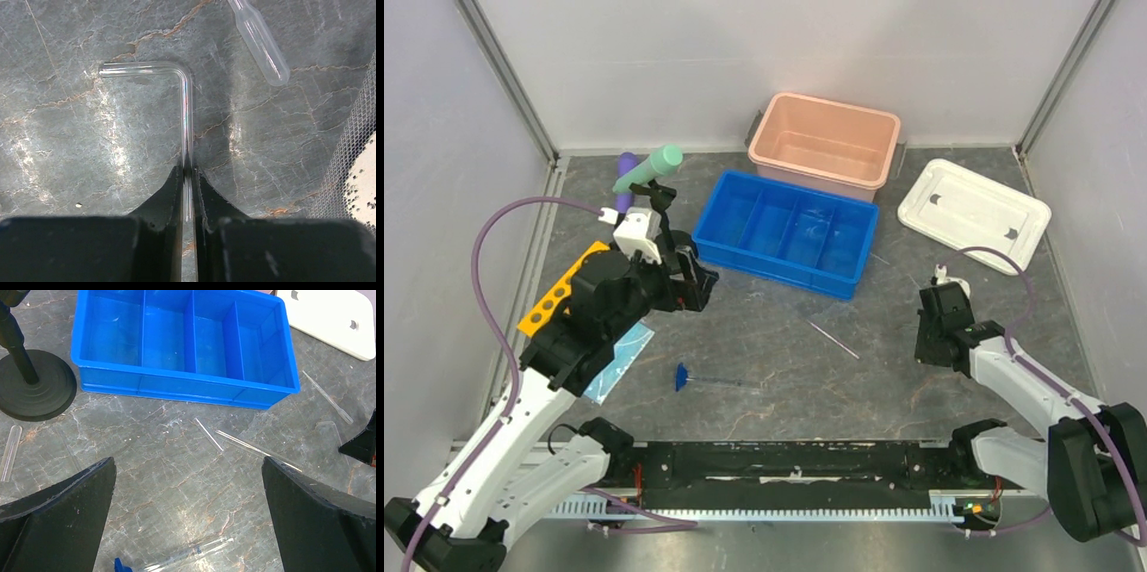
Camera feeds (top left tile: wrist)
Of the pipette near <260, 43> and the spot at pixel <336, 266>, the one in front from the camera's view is the spot at pixel <336, 266>.
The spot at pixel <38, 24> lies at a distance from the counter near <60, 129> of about 2 inches.
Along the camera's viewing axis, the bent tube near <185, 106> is 5 inches out.
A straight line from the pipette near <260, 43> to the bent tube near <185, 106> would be 2 inches long.
